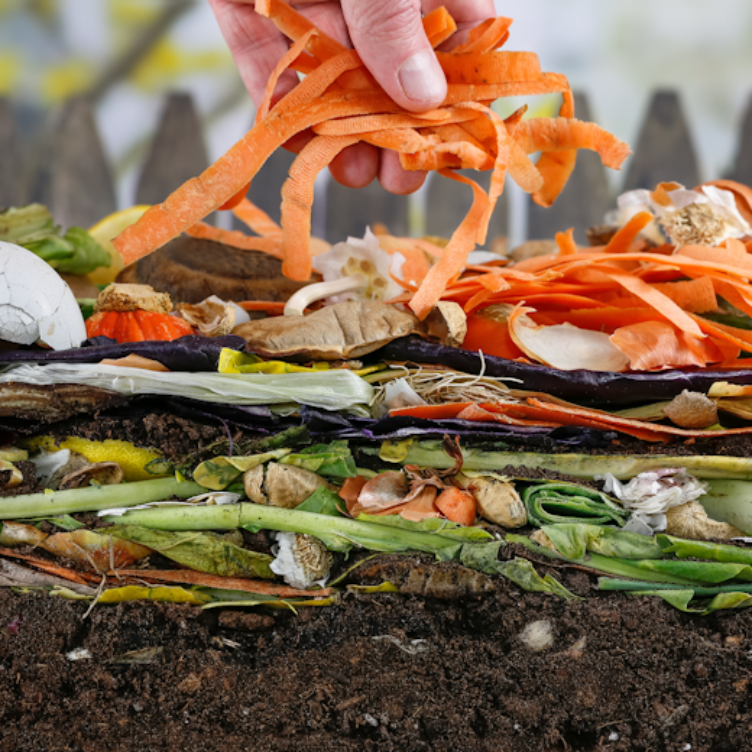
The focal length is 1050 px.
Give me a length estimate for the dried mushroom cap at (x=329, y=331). Somewhere around 2.5 inches.
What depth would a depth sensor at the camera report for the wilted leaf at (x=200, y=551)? Depth: 13.7 inches.
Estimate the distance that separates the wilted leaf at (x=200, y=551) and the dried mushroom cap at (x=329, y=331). Roughly 3.4 inches.
